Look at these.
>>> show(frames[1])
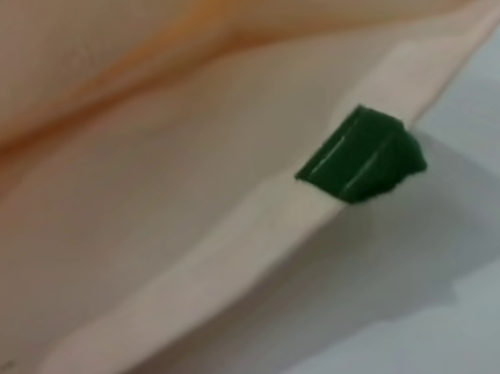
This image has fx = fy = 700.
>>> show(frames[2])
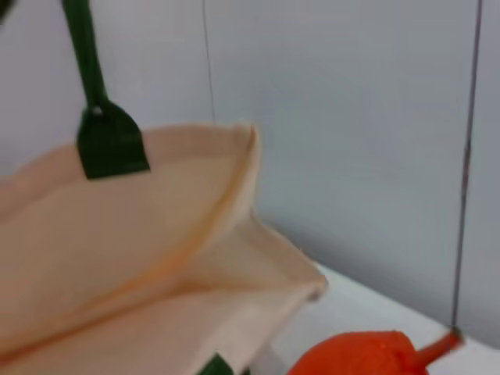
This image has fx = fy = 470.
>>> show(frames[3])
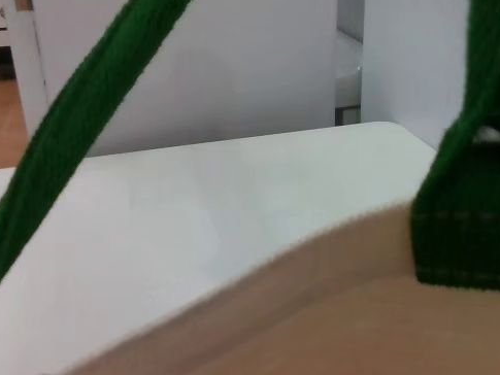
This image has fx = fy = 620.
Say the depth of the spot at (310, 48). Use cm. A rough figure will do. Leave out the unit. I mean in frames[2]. 47
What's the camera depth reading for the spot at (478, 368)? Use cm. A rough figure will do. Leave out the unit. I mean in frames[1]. 25
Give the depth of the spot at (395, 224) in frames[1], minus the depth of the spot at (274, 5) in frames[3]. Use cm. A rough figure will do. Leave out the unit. -49
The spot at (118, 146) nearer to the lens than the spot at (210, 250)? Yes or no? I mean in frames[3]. no
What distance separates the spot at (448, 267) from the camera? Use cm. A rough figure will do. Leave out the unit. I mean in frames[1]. 29
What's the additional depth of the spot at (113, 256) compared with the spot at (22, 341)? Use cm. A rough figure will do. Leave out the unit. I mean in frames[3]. 10
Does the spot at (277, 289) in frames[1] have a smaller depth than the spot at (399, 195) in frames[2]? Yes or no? yes
